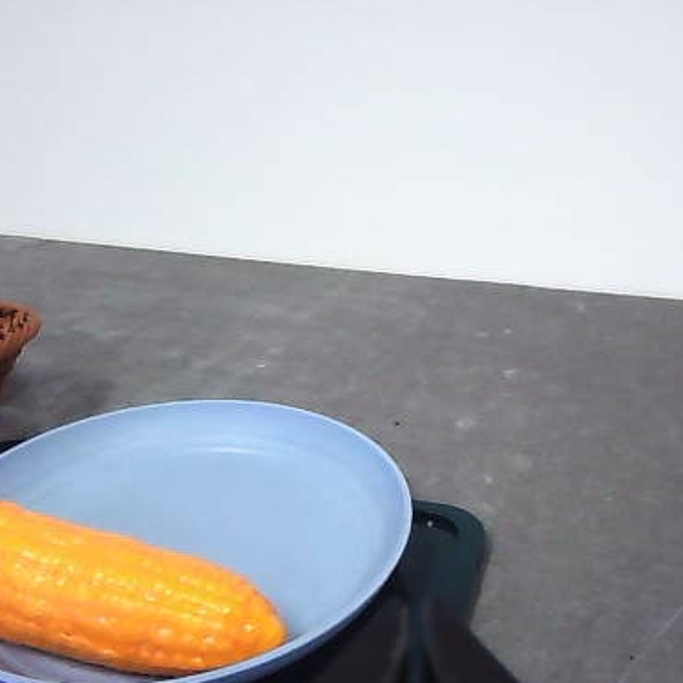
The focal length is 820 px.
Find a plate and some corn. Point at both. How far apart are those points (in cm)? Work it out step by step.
Plate: pixel (269, 490), depth: about 39.8 cm
Corn: pixel (50, 583), depth: about 28.4 cm
Offset in the image plane: about 6.0 cm
Depth offset = 39.8 - 28.4 = 11.4 cm
Total distance = sqrt(offset in the image plane^2 + depth offset^2) = sqrt(6.0^2 + 11.4^2) = 12.9 cm
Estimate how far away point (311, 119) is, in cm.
72.4
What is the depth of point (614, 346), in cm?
61.6
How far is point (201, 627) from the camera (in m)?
0.277
